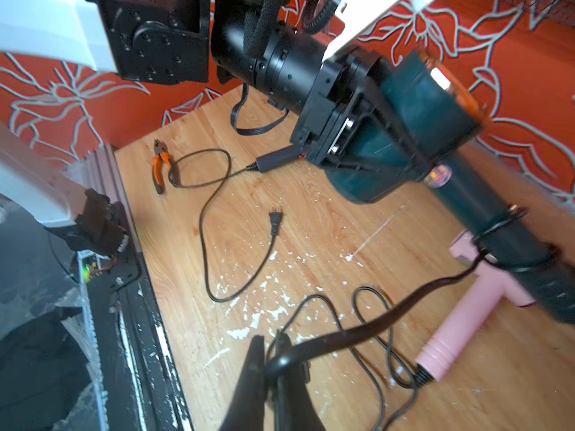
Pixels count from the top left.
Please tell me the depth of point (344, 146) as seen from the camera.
0.196 m or so.
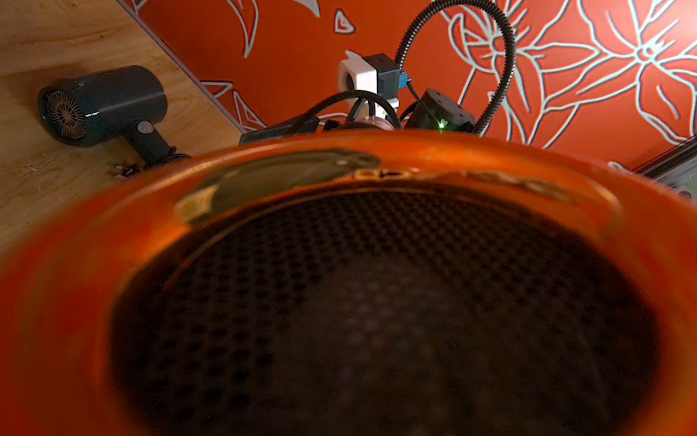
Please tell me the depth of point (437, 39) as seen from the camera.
0.617 m or so.
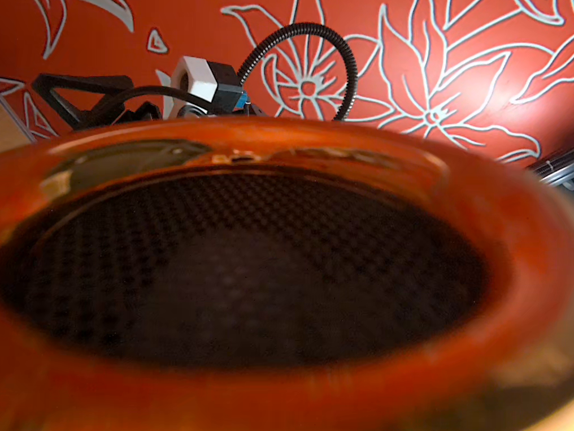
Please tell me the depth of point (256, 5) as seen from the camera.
0.609 m or so.
